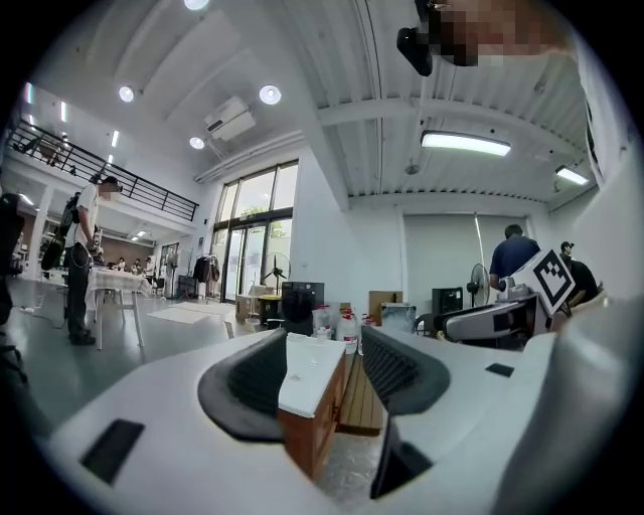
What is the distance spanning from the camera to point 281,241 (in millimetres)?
3772

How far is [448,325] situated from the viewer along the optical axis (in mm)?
144

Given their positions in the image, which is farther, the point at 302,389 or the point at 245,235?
the point at 245,235

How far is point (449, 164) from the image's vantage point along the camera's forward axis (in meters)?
1.685

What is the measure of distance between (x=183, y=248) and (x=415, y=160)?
7.410 metres

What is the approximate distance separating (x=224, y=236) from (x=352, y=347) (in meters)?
4.852

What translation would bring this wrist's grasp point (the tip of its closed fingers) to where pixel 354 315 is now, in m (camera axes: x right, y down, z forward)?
(0.434, 0.752, 1.871)

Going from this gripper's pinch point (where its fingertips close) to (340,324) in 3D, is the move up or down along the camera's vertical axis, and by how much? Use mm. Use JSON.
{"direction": "down", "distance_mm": 844}

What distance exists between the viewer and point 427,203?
2.571m

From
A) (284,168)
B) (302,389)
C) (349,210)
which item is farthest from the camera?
(284,168)

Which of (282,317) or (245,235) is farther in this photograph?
(245,235)

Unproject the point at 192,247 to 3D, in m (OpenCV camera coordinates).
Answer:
(-4.421, -0.303, 4.248)

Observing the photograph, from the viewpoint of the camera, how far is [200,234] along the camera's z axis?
4.476 m

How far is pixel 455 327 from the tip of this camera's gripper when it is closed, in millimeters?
157

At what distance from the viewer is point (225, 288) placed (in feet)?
13.467

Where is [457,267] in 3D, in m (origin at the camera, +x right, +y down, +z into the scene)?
(2.583, 0.197, 2.342)

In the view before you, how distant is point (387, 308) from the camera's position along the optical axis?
2.088m

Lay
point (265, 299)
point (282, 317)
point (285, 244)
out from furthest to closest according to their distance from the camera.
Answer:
point (285, 244) → point (265, 299) → point (282, 317)

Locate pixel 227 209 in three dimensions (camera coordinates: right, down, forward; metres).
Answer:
(-3.342, -1.671, 4.741)

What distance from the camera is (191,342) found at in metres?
1.323

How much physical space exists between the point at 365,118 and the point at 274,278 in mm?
3483

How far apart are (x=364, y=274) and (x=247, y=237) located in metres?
3.408

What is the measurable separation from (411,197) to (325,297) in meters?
2.598

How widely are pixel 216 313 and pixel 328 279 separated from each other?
2.544 m

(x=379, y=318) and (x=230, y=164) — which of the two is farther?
(x=230, y=164)

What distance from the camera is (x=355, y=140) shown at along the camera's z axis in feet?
5.300

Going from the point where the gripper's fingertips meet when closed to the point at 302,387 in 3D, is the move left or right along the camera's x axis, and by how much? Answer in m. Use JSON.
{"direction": "left", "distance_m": 0.079}
